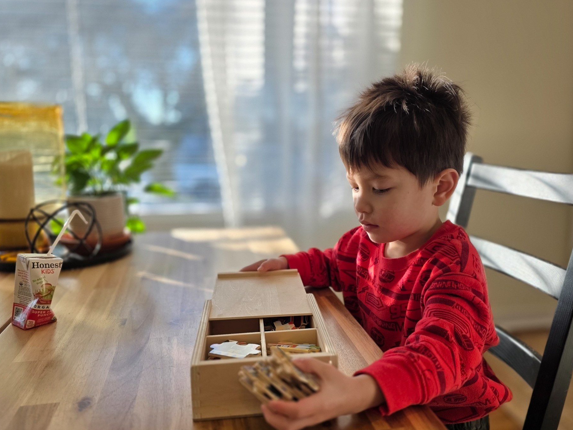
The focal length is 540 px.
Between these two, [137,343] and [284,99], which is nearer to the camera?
[137,343]

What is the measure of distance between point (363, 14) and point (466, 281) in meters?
1.66

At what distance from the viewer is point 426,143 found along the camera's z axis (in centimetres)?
84

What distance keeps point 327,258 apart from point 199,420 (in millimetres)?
556

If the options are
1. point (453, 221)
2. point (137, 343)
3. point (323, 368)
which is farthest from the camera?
point (453, 221)

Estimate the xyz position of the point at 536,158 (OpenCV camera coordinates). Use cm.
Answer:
(118, -27, 247)

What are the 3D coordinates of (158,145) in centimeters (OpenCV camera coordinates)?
(-51, -28, 221)

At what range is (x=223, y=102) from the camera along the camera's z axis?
6.93 ft

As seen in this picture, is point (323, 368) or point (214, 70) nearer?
point (323, 368)

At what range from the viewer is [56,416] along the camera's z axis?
0.62 meters

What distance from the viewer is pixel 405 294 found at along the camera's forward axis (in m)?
0.88

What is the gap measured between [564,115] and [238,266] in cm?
196

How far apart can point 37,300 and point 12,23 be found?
153 centimetres

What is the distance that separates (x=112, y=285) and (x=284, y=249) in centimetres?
44

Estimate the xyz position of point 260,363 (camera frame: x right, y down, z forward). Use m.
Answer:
(-0.03, 0.16, 0.59)

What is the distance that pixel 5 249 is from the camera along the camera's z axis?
129 cm

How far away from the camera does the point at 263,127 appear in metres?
2.18

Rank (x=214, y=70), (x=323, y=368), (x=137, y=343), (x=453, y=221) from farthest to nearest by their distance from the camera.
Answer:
(x=214, y=70) → (x=453, y=221) → (x=137, y=343) → (x=323, y=368)

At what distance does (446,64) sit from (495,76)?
0.24 metres

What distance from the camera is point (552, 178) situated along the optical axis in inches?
33.7

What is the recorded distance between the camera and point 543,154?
8.12 feet

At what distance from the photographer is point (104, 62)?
82.8 inches
